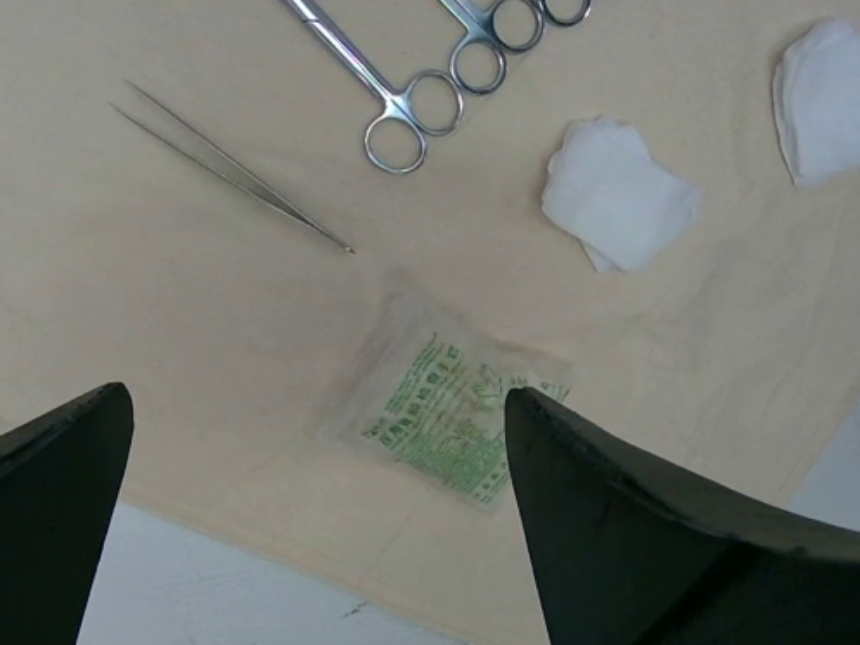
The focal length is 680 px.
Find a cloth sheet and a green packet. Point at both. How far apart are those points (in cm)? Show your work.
Cloth sheet: pixel (6, 251), depth ≈ 31.8 cm
Green packet: pixel (421, 395), depth ≈ 33.1 cm
Gap across the image ≈ 20.8 cm
Depth gap = 33.1 − 31.8 = 1.3 cm
Straight-line distance = √(gap across the image² + depth gap²) = √(20.8² + 1.3²) = 20.8 cm
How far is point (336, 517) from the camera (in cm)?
36.7
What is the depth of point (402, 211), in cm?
33.7
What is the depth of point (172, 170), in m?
0.320
